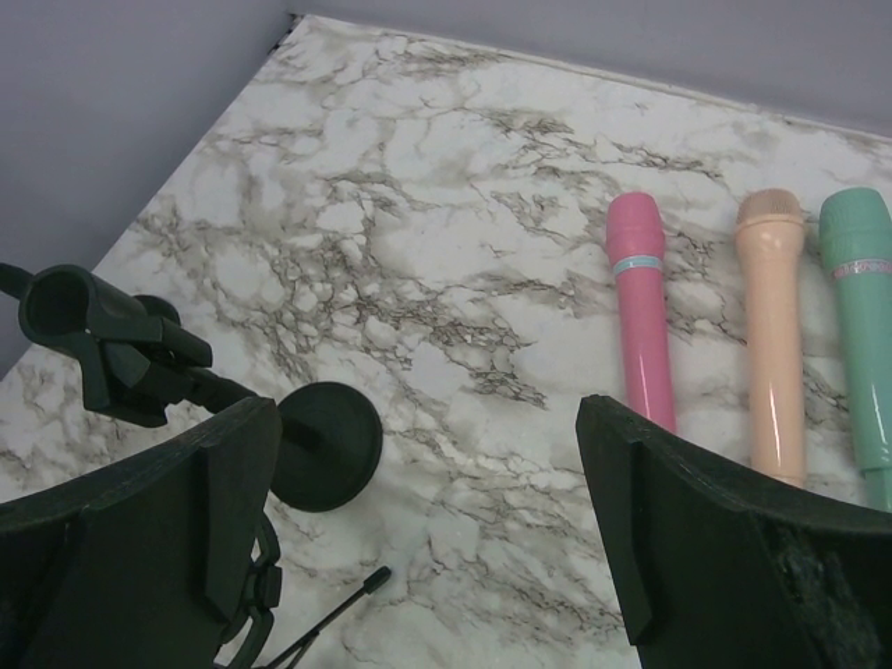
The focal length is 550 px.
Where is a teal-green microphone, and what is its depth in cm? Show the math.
Location: (856, 223)
Endpoints: (855, 188), (855, 452)
Size in the image = 452 − 188 = 264 px
Physical size ≈ 18.7 cm
Depth = focal length × physical size / size in the image = 550 × 18.7 / 264 = 39.0 cm
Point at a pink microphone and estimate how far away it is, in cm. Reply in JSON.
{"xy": [636, 240], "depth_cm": 42.1}
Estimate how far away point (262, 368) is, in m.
0.518
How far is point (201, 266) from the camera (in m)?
0.594
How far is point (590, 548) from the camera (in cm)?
38.1
